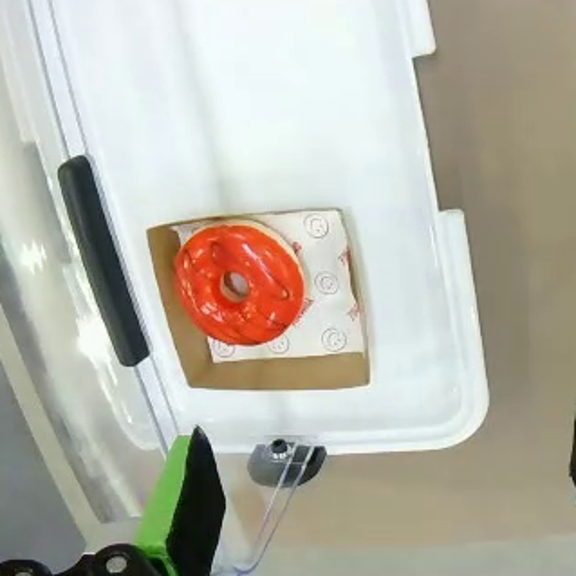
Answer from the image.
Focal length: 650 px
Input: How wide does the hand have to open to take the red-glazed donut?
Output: About 84 millimeters.
